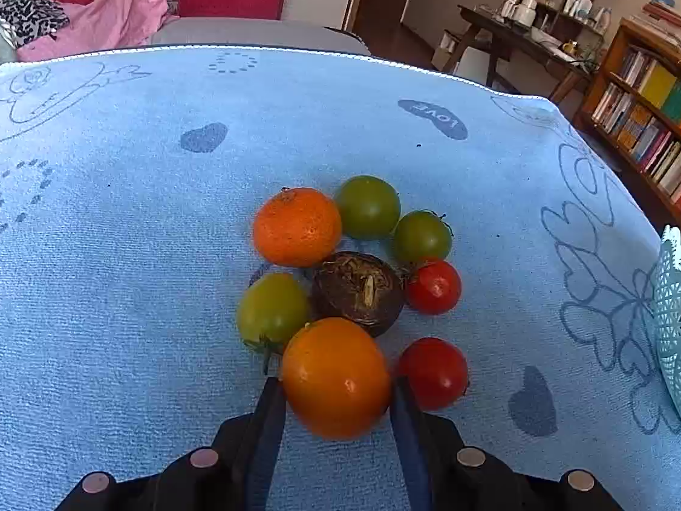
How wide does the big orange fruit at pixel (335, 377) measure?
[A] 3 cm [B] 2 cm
[A] 3 cm

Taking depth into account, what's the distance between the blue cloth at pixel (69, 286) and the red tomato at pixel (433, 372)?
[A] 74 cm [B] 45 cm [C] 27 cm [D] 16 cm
[D] 16 cm

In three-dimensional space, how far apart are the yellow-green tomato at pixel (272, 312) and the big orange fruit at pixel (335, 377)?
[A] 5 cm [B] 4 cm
[B] 4 cm

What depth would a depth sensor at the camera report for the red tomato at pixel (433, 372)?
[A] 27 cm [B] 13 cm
[B] 13 cm

